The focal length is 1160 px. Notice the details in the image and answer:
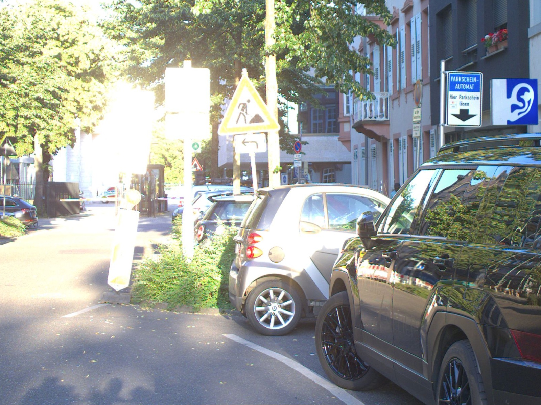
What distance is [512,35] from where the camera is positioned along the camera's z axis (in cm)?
2324

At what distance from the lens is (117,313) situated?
14270 mm

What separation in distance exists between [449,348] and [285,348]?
511 centimetres

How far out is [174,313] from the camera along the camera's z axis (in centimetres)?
1427

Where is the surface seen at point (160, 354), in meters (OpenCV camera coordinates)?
(-1.00, 1.36, 10.44)

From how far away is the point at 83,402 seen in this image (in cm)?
813

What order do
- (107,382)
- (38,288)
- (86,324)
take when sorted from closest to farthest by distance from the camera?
(107,382) < (86,324) < (38,288)

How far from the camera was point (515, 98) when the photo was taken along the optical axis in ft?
66.1

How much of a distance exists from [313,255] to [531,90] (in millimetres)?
9667

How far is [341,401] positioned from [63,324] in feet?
18.2

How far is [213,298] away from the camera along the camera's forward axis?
47.5 ft

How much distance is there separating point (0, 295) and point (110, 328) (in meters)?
4.86

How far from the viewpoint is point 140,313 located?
1424 cm

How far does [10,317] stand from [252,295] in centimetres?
361

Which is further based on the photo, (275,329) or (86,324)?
(86,324)

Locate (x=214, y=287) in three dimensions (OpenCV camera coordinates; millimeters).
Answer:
(-703, 1060, 14584)

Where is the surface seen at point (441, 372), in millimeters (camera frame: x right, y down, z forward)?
(891, 883, 6056)

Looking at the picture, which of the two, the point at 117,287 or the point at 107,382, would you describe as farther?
the point at 117,287

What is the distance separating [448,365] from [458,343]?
15 cm

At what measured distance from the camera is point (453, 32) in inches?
1168

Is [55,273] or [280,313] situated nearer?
[280,313]

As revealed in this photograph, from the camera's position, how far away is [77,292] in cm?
1737

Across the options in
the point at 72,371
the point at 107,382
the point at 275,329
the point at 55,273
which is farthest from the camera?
the point at 55,273
